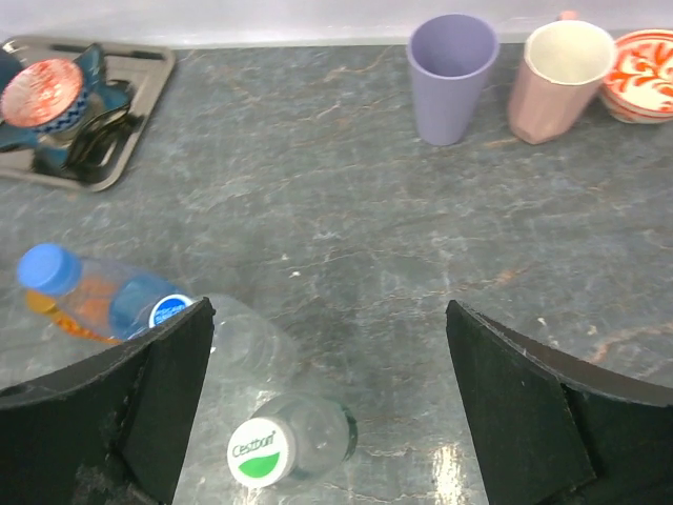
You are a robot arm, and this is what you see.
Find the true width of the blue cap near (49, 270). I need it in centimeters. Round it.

4 centimeters

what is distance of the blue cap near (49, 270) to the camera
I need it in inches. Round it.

10 inches

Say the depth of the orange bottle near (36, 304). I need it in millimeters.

379 millimeters

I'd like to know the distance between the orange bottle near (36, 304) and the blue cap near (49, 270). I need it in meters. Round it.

0.15 meters

